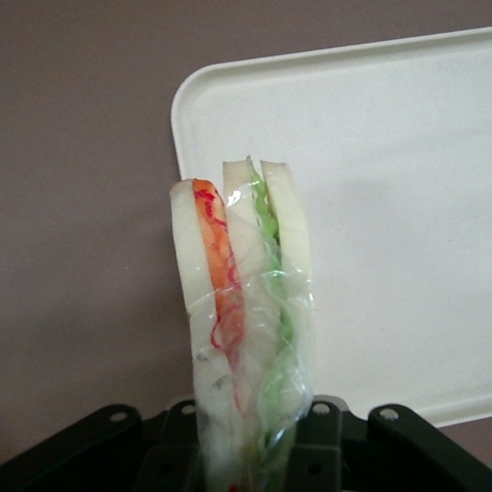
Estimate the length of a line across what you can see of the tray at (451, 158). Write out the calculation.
Real size ≈ 26.8 cm
Edges: (391, 41), (444, 423)
Size in pixels = √((444 - 391)² + (423 - 41)²) = 386 px
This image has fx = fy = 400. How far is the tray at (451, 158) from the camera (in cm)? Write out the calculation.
Distance = focal length × real size / size in pixels = 400 × 26.8 / 386 = 27.8 cm
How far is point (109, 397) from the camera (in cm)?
27.2
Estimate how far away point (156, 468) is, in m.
0.086
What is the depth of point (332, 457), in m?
0.090
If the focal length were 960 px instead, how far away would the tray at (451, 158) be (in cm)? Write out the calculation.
Distance = focal length × real size / size in pixels = 960 × 26.8 / 386 = 66.7 cm
